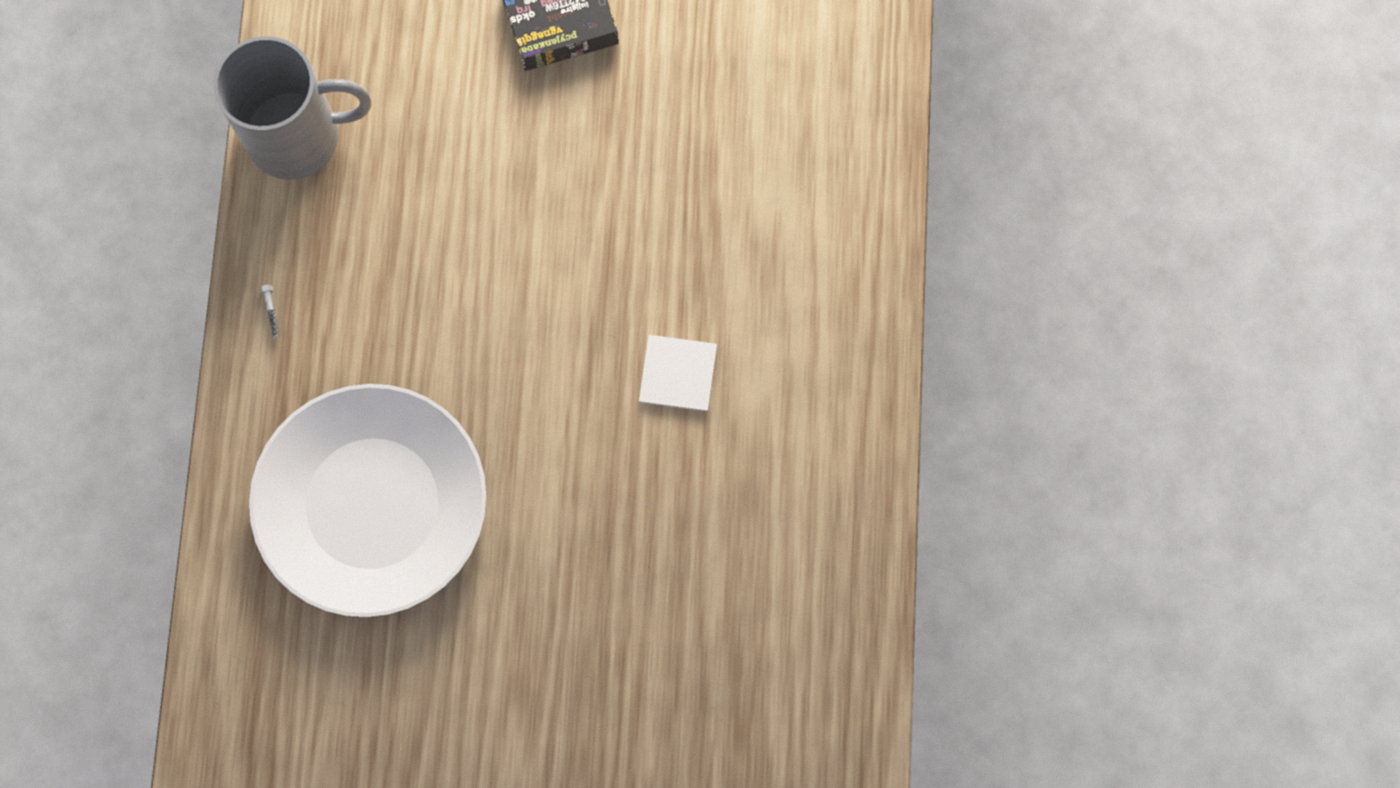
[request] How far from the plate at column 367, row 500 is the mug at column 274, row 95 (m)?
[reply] 0.36 meters.
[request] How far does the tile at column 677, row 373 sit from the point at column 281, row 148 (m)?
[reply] 0.37 meters.
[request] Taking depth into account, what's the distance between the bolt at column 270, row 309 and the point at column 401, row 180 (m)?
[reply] 0.15 meters.
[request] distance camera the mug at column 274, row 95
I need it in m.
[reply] 1.67 meters.
